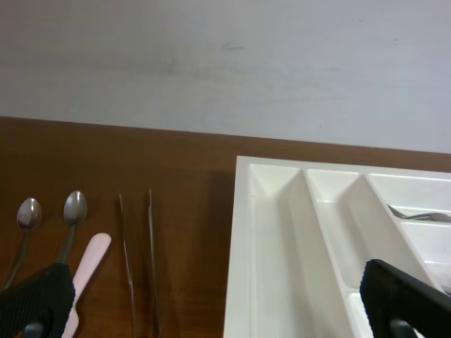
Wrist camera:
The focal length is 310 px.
Operator: How far do I shift left or right to line up with the white plastic spoon @ (99, 244)? (in cm) Just the number. Use signs: + is left.
Robot: +13.3
Operator: How far forward is the metal spoon @ (29, 210), measured from the fingertips along where the gripper points? (in cm) Just the number.
Robot: 23.2
Operator: left/right distance from the fingertips to the metal spoon @ (29, 210)
(in cm) Just the number. Positive means left.
Robot: +22.8
